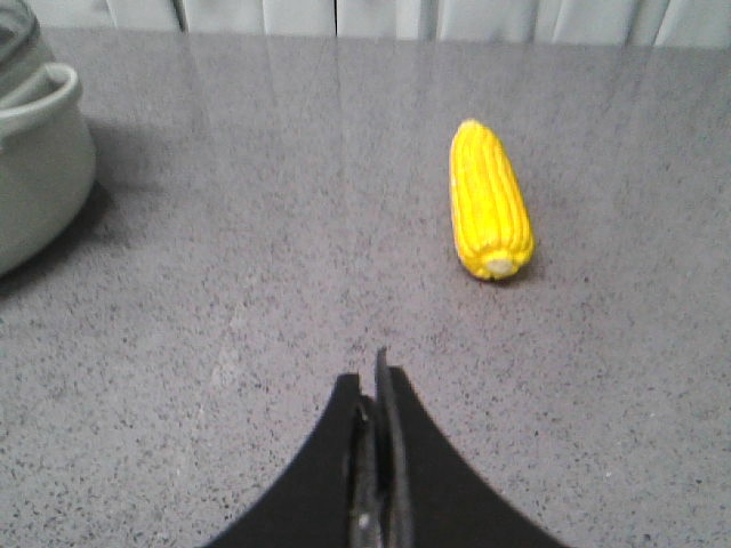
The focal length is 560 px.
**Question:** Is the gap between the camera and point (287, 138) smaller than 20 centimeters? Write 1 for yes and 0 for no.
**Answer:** 0

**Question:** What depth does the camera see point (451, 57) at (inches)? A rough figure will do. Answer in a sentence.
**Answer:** Point (451, 57) has a depth from the camera of 26 inches.

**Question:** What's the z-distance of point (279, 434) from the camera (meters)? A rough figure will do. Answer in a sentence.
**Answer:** The camera is separated from point (279, 434) by 0.31 meters.

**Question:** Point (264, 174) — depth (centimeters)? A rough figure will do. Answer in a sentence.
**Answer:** Along the camera's viewing axis, point (264, 174) is 49 centimeters out.

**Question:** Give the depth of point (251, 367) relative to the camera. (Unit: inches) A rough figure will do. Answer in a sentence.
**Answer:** The z-distance from the camera to point (251, 367) is 13 inches.

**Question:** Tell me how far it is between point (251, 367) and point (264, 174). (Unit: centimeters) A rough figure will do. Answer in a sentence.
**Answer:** The real-world distance between point (251, 367) and point (264, 174) is approximately 20 centimeters.

